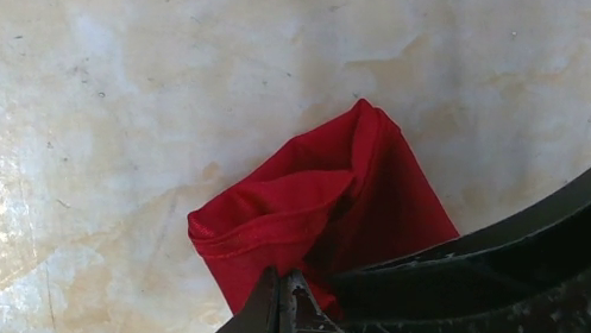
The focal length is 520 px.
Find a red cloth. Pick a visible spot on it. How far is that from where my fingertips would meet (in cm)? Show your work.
Where the fingertips would meet: pixel (282, 282), depth ≈ 14.9 cm
Red cloth: pixel (334, 209), depth ≈ 14.9 cm
Forward = object depth − fingertip depth = 14.9 − 14.9 = 0.0 cm
Right of the fingertips ≈ 1.5 cm
Down from the fingertips ≈ -2.1 cm
Straight-line distance = √(forward² + right² + down²) = √(0.0² + 1.5² + (-2.1)²) = 2.6 cm
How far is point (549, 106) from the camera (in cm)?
18.0
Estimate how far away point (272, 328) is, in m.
0.10
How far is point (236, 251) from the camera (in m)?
0.15
